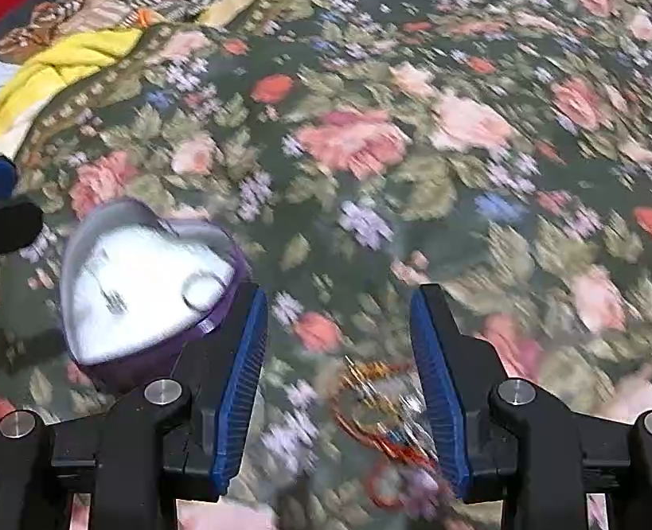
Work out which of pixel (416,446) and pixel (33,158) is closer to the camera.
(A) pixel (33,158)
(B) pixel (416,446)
(B)
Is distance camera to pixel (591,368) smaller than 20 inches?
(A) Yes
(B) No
(A)
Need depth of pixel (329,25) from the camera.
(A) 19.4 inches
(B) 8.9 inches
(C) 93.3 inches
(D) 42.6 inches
(A)
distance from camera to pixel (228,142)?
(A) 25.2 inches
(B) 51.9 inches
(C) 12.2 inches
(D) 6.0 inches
(C)
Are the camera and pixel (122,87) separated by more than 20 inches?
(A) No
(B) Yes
(A)
